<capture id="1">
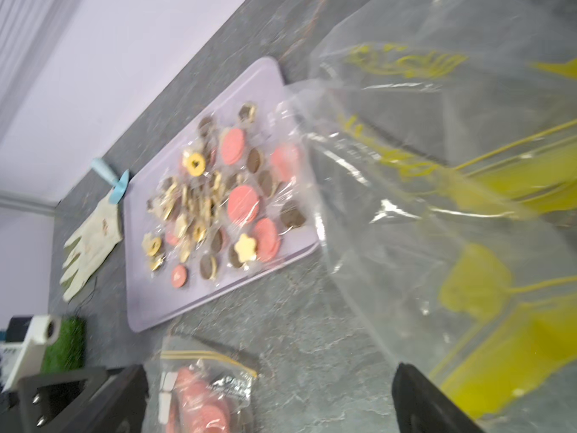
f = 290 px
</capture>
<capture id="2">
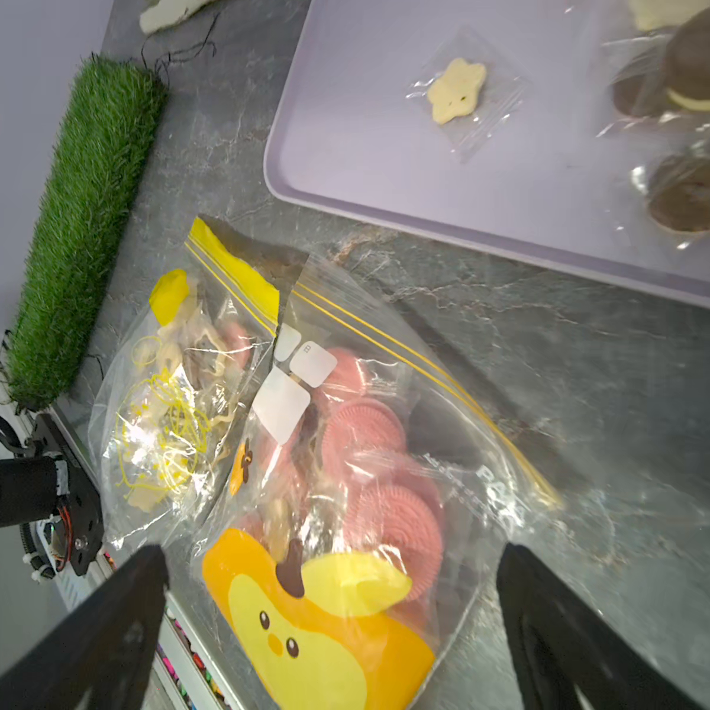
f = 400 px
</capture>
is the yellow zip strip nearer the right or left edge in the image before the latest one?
left

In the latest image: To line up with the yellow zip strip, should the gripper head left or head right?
right

